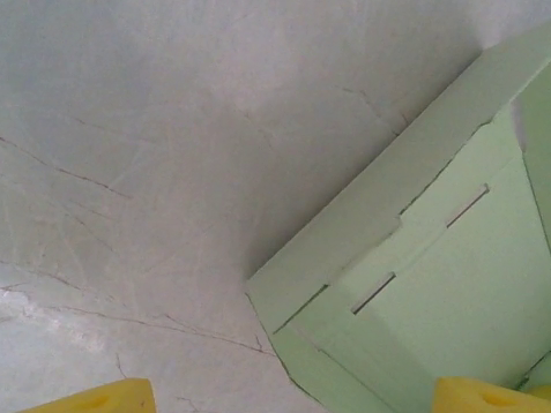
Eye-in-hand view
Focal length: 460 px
Checking: how far is the spot at <92, 142> from my camera right now (centimeters)? -> ~9.9 cm
How far is the spot at <147, 310> away from the spot at <373, 158> (centimeters)? -> ~7.7 cm
Let me know the depth of the spot at <373, 158>. (in centimeters) -> ~13.3 cm
So which is further, the spot at <438, 237> or the spot at <202, 68>? -> the spot at <438, 237>
Between the spot at <147, 310> and the spot at <342, 313>, which is at greater depth? -> the spot at <342, 313>
What's the depth to the spot at <46, 347> (centimeters)? -> ~11.4 cm
